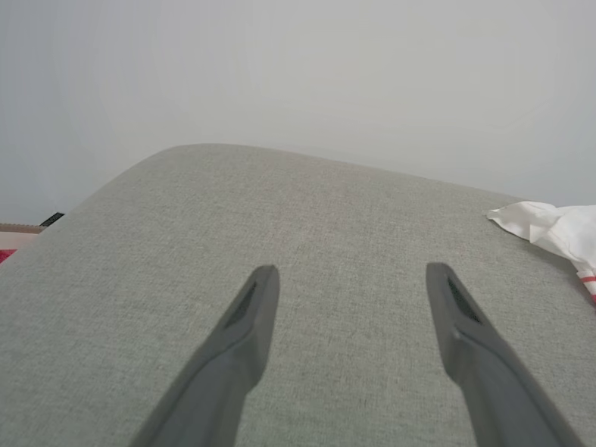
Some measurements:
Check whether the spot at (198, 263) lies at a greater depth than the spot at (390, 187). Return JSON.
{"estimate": false}
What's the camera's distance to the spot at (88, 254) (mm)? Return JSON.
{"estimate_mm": 292}
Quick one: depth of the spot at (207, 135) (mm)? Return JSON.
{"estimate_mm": 607}
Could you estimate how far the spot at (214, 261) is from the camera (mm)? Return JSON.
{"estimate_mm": 275}
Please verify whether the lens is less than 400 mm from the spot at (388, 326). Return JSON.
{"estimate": true}
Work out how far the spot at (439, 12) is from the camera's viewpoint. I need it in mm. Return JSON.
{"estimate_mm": 434}
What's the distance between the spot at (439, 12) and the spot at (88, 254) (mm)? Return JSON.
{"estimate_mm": 457}
